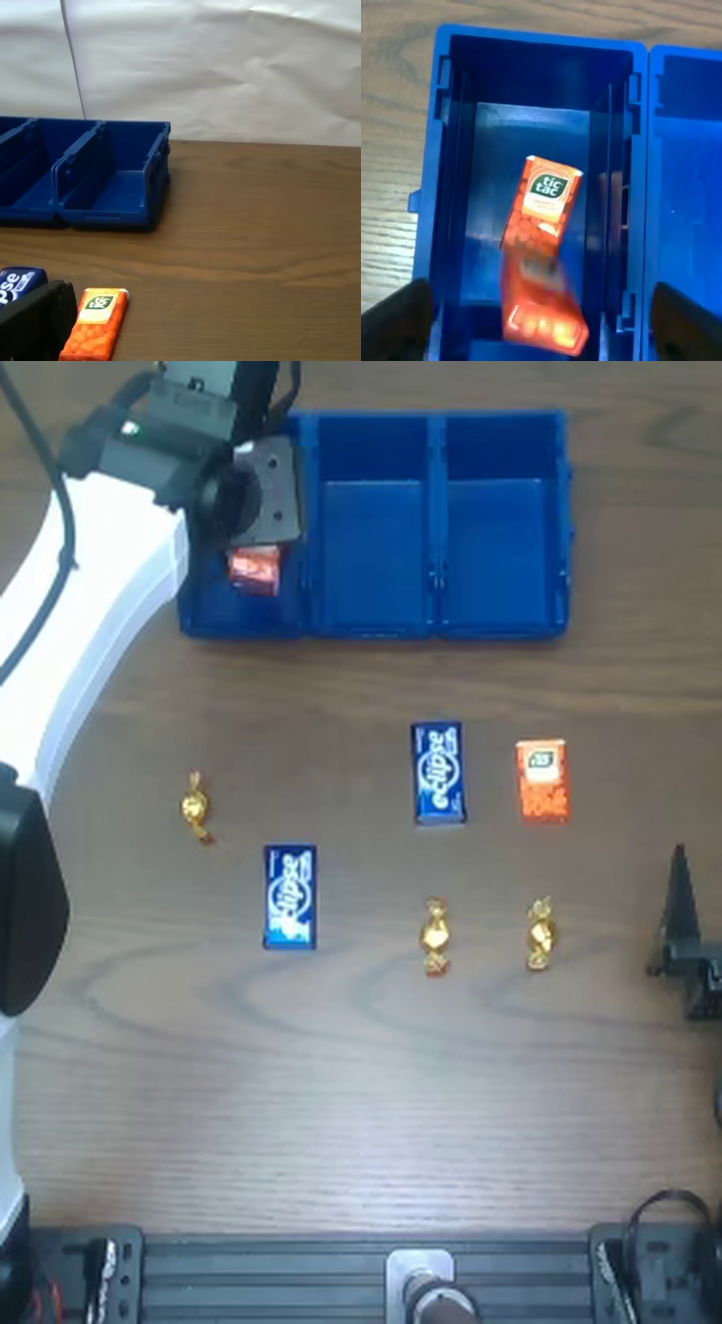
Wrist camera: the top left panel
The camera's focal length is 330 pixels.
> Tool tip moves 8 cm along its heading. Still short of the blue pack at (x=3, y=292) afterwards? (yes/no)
yes
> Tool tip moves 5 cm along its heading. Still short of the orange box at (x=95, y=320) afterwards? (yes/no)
yes
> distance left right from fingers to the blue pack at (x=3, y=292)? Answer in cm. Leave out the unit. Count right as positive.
-19.0
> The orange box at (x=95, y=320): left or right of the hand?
left
